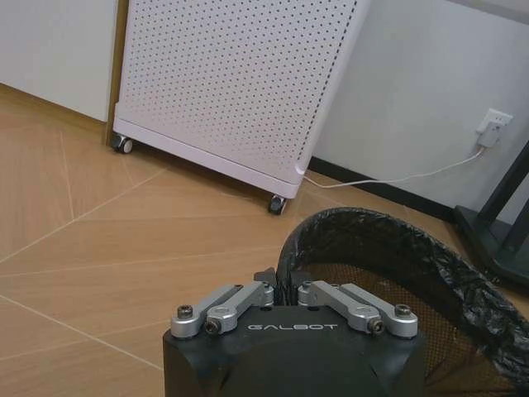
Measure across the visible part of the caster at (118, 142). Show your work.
Actual span ≈ 5.7 cm
Edges: (111, 140), (131, 147)
Apparent span = √((131 − 111)² + (147 − 140)²) = 21 px
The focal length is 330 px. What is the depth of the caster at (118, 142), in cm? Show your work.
Distance = focal length × actual span ÷ apparent span = 330 × 5.7 ÷ 21 = 89.6 cm
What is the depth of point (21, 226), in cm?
57.0
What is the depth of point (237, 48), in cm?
76.5
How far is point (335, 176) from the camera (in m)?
1.325
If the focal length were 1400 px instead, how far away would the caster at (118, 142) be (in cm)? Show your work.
Distance = focal length × actual span ÷ apparent span = 1400 × 5.7 ÷ 21 = 380.0 cm
